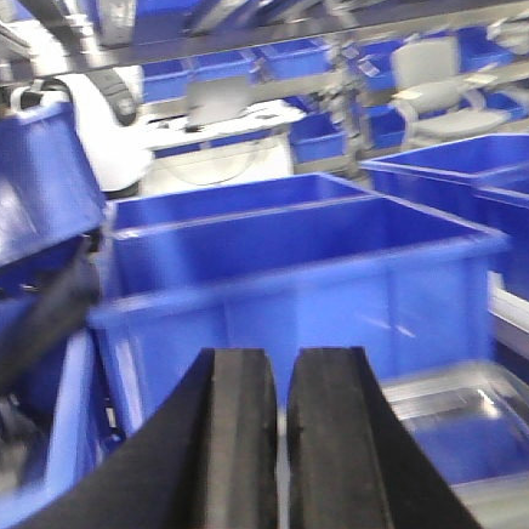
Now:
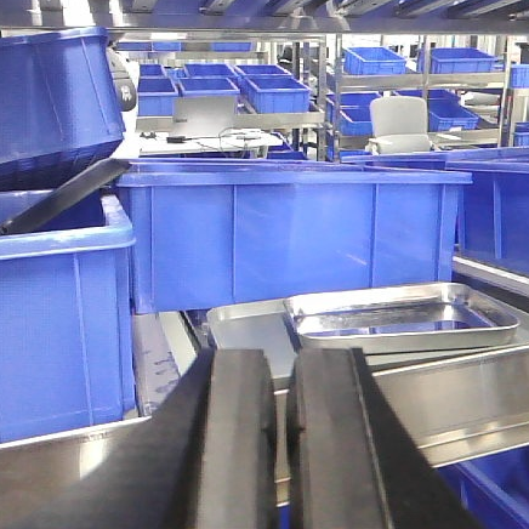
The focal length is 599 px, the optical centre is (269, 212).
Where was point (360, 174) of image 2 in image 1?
[374, 259]
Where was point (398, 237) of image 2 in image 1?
[425, 315]
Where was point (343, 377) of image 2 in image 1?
on the gripper
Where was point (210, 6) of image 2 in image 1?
[194, 28]
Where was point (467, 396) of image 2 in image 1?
out of view
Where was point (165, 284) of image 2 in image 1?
hidden
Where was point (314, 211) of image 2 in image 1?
[323, 305]
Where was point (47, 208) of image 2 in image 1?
[11, 361]
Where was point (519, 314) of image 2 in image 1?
out of view
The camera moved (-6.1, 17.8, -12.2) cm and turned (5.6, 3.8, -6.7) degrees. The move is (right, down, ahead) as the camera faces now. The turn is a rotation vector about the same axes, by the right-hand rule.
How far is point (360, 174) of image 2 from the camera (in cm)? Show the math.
In image 1: (374, 259)
Lens distortion: small
Without the rotation = (374, 259) rotated by (-5.6, -3.8, 6.7) degrees = (325, 327)
Shift in y = 327 - 174 = 153 px
Pixels from centre = 327 - 212 = 115 px
Depth = (focal length * move down - pixels from centre * move ahead) / shift = (599 * 17.8 - 115 * (-12.2)) / 153 = (10662.2 - (-1403)) / 153 = 12065.2 / 153 = 78.9 cm
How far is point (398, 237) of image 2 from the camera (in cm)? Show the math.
In image 1: (425, 315)
Lens distortion: small
Without the rotation = (425, 315) rotated by (-5.6, -3.8, 6.7) degrees = (370, 390)
Shift in y = 390 - 237 = 153 px
Pixels from centre = 390 - 212 = 178 px
Depth = (focal length * move down - pixels from centre * move ahead) / shift = (599 * 17.8 - 178 * (-12.2)) / 153 = (10662.2 - (-2171.6)) / 153 = 12833.8 / 153 = 83.9 cm
